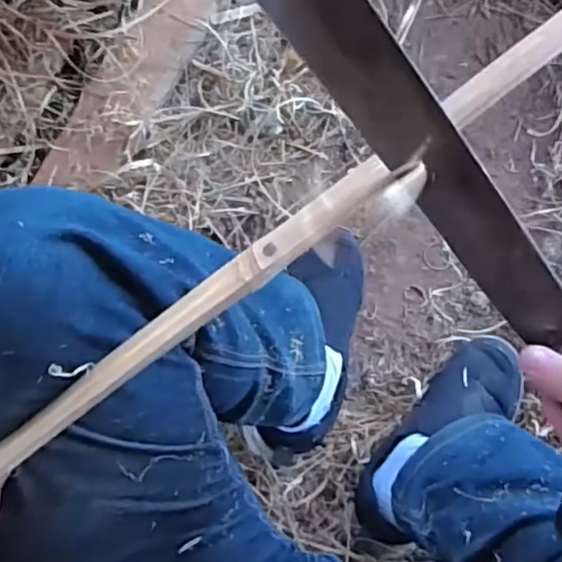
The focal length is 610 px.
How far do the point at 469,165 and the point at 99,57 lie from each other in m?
0.545

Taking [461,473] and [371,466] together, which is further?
[371,466]

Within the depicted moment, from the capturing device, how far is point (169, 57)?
0.676 meters

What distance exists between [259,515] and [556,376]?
28.2 cm

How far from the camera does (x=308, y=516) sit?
0.687 metres

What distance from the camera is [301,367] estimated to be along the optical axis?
22.84 inches

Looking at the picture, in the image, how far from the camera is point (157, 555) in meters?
0.391

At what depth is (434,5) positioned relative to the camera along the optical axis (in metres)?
0.713

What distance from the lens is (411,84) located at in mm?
246

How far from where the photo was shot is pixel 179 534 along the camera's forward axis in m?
0.396

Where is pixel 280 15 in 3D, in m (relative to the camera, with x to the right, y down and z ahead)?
(0.000, -0.110, 0.248)

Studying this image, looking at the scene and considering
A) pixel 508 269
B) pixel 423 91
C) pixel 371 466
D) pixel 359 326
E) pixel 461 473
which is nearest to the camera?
pixel 423 91

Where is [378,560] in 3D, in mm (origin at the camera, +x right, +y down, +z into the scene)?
(107, 298, 661)

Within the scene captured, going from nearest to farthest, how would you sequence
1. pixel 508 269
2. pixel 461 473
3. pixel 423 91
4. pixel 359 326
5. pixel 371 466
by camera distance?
pixel 423 91
pixel 508 269
pixel 461 473
pixel 371 466
pixel 359 326

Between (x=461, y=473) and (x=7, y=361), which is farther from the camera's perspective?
(x=461, y=473)

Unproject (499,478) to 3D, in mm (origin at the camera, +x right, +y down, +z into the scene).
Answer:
(194, 174, 529)

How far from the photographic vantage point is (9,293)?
29.7 cm

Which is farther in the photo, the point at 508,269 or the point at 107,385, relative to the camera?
the point at 107,385

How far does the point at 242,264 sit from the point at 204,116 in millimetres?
451

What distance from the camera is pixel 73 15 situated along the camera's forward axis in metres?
0.651

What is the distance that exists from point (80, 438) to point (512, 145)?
59.4 centimetres

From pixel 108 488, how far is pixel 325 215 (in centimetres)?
19.9

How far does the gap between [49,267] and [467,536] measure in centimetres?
40.1
